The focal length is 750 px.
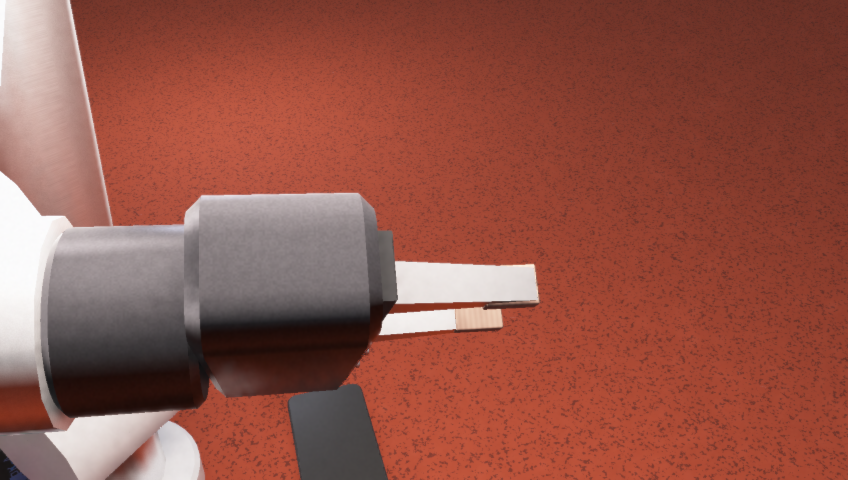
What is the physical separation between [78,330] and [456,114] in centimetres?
110.3

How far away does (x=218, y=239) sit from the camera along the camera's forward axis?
227 mm

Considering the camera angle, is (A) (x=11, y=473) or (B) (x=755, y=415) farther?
(B) (x=755, y=415)

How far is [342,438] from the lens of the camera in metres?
0.72

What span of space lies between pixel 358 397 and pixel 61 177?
406 mm

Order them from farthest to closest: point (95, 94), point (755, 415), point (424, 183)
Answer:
point (95, 94)
point (424, 183)
point (755, 415)

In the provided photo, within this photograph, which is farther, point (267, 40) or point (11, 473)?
point (267, 40)

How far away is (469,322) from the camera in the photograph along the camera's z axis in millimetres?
336

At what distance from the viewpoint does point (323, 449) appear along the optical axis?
710 mm

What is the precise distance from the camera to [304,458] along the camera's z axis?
70.2 centimetres

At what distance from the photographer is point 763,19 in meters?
1.71

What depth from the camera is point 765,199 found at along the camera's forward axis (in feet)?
3.56

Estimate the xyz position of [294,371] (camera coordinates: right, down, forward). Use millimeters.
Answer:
(-48, 49, 279)

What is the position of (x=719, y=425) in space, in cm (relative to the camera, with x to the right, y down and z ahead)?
(29.1, 18.3, 74.3)

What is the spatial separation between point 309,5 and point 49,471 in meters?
1.43

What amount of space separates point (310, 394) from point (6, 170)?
0.42 m

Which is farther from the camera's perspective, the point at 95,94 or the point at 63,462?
the point at 95,94

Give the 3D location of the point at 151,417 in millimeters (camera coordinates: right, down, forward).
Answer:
(-214, 139, 592)

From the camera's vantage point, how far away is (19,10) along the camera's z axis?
1.231ft

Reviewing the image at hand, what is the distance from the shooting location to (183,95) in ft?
4.53

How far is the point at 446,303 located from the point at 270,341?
7.4cm

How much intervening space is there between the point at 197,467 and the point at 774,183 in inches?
35.37

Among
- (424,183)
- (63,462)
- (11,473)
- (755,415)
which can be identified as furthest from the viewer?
(424,183)
